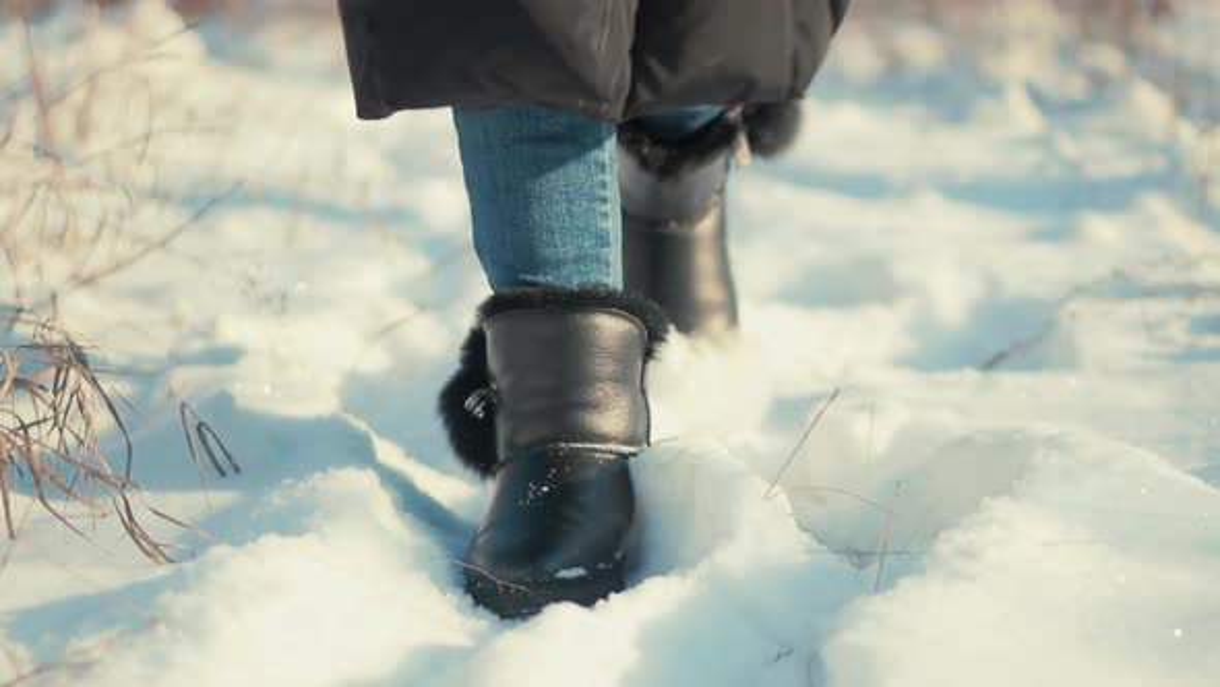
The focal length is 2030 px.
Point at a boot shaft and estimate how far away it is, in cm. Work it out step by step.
Position in the image: (567, 379)
Endpoints: (489, 361), (646, 400)
Apparent size = sqrt((646 - 489)^2 + (400 - 361)^2) = 162 px
Real size: about 11.4 cm
Depth = focal length * real size / apparent size = 2030 * 11.4 / 162 = 142.9 cm
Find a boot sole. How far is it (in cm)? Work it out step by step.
Position in the image: (544, 590)
Endpoints: (474, 599), (625, 582)
Apparent size = sqrt((625 - 474)^2 + (599 - 582)^2) = 152 px
Real size: about 10.1 cm
Depth = focal length * real size / apparent size = 2030 * 10.1 / 152 = 134.9 cm
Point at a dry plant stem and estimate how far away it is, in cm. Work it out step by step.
Position in the image: (801, 441)
Endpoints: (764, 497), (836, 390)
Apparent size = sqrt((836 - 764)^2 + (497 - 390)^2) = 129 px
Real size: about 9.5 cm
Depth = focal length * real size / apparent size = 2030 * 9.5 / 129 = 149.5 cm
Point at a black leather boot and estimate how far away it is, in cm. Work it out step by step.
Position in the image: (553, 441)
Endpoints: (536, 611), (569, 292)
Apparent size = sqrt((569 - 536)^2 + (611 - 292)^2) = 321 px
Real size: about 22.4 cm
Depth = focal length * real size / apparent size = 2030 * 22.4 / 321 = 141.7 cm
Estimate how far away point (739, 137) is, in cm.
184.0
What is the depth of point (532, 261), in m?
1.45
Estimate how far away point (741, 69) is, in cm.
147.6
